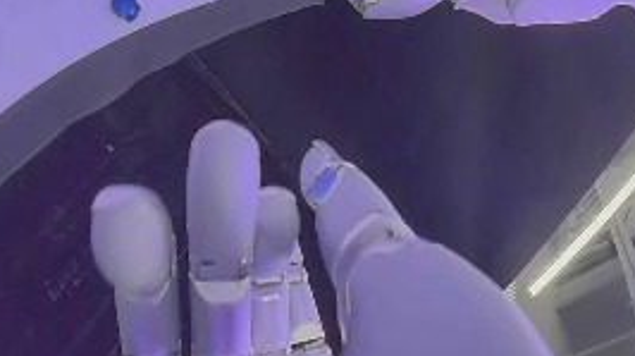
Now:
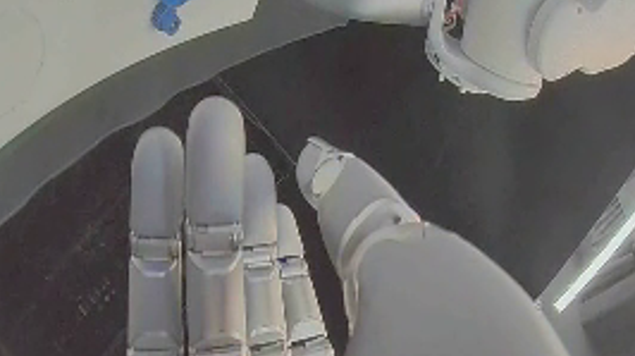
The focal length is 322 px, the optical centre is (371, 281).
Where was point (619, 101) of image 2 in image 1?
[598, 92]
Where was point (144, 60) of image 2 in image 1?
[105, 47]
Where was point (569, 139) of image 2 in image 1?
[546, 127]
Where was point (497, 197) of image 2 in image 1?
[472, 181]
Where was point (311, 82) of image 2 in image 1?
[285, 61]
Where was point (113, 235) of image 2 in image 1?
[82, 217]
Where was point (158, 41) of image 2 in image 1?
[119, 27]
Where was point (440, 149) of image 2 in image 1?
[415, 132]
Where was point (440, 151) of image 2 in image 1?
[415, 134]
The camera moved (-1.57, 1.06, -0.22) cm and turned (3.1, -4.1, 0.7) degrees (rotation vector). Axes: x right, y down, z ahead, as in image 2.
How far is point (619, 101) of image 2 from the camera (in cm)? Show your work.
Match in image 1: (598, 92)
Lens distortion: too large to triangulate
Estimated depth ≈ 91.1 cm
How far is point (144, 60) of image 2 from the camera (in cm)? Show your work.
Match in image 1: (105, 47)
Lens distortion: too large to triangulate
Estimated depth ≈ 23.8 cm
